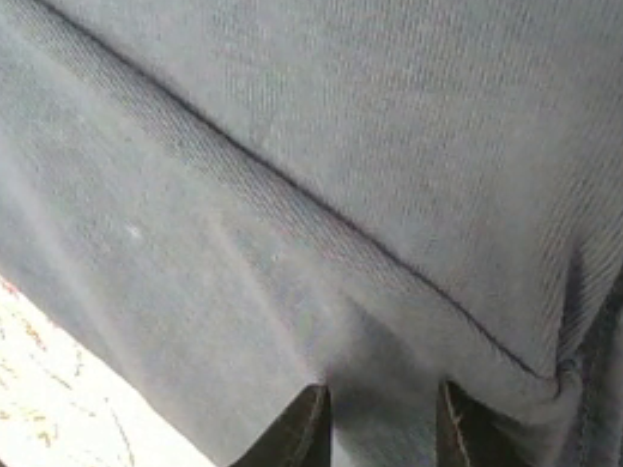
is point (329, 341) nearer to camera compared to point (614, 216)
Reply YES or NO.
NO
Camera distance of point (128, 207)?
17.3 cm
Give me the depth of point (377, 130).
12.1 cm
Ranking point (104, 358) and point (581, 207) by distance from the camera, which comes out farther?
point (104, 358)
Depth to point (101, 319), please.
19.8 cm
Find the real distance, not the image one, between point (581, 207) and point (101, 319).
12.0 cm
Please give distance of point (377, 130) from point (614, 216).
3.3 cm
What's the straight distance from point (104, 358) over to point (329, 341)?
7.5 cm
